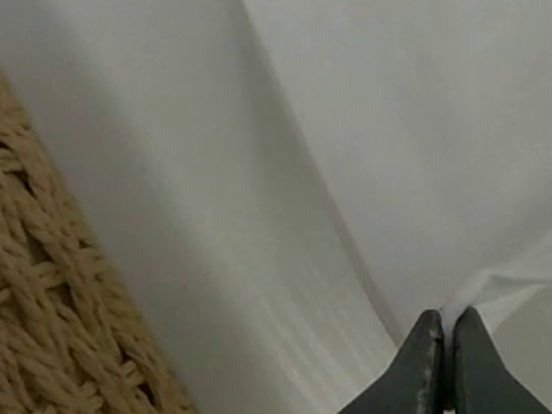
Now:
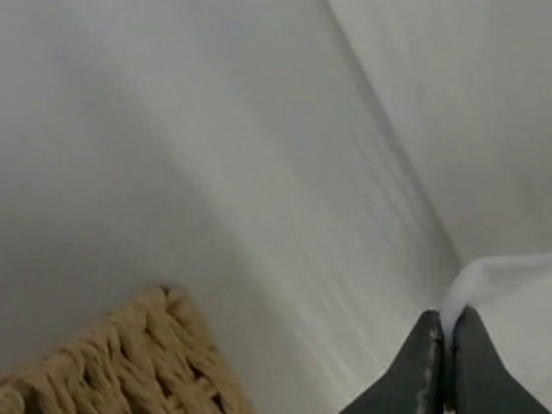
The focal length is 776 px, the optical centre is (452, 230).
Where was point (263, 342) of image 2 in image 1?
[84, 121]
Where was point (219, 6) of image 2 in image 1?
out of view
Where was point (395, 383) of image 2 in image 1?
on the gripper
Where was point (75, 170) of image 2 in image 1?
out of view
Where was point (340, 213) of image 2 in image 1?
out of view
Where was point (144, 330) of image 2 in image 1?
out of view
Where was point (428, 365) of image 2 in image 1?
on the gripper
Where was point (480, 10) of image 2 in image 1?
out of view
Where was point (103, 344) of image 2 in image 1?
out of view
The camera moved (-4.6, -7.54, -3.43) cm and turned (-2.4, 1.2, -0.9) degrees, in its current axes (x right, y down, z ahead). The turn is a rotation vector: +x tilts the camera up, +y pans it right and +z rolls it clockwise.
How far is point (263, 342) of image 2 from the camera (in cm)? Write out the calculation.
In image 1: (84, 121)
Lens distortion: small
With the camera's turn undone = (84, 121) rotated by (2.4, -1.2, 0.9) degrees = (63, 80)
Parallax in y = 80 − 342 = -262 px
Pixels from centre = 80 − 230 = -150 px
Depth = (focal length × move down − pixels from centre × move ahead) / parallax = (776 × (-7.54) − (-150) × (-3.43)) / (-262) = (-5851.04 − 514.5) / (-262) = -6365.54 / (-262) = 24.3 cm
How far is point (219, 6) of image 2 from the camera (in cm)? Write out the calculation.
In image 1: out of view, so can't triangulate
Estimated depth ≈ 21.9 cm
